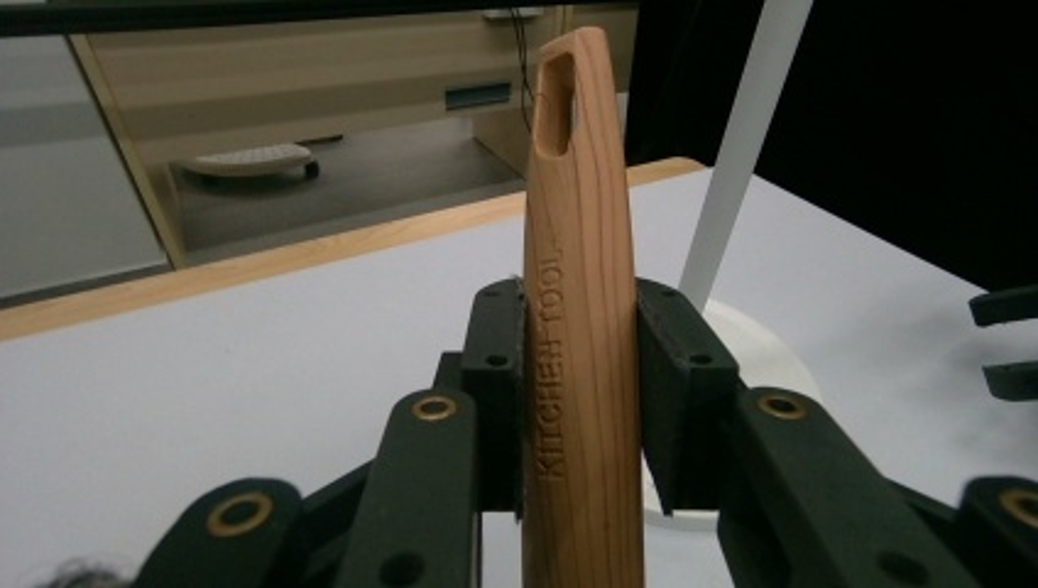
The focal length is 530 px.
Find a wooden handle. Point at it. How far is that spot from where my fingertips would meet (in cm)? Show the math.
Where the fingertips would meet: pixel (567, 324), depth ≈ 11.2 cm
Wooden handle: pixel (581, 444), depth ≈ 8.8 cm
Forward = object depth - fingertip depth = 8.8 - 11.2 = -2.4 cm
Right of the fingertips ≈ 0.0 cm
Down from the fingertips ≈ 1.9 cm
Straight-line distance = sqrt(forward^2 + right^2 + down^2) = sqrt((-2.4)^2 + 0.0^2 + 1.9^2) = 3.1 cm
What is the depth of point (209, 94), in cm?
119.9
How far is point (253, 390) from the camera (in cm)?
34.5
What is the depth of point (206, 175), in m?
1.81
